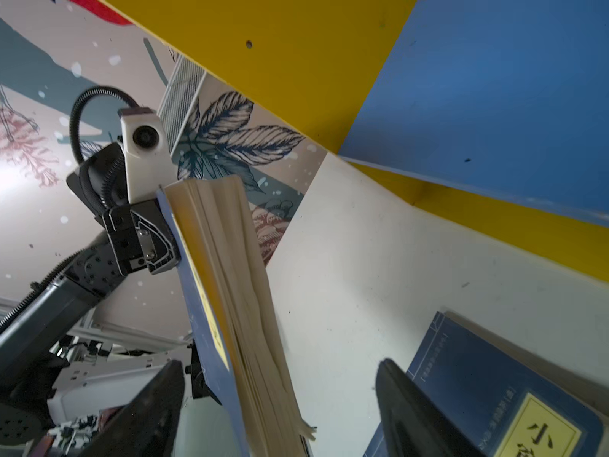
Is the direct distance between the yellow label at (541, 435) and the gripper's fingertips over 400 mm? no
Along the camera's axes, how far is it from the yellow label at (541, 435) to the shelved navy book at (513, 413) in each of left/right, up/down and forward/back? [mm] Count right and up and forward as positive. [-3, +2, +17]
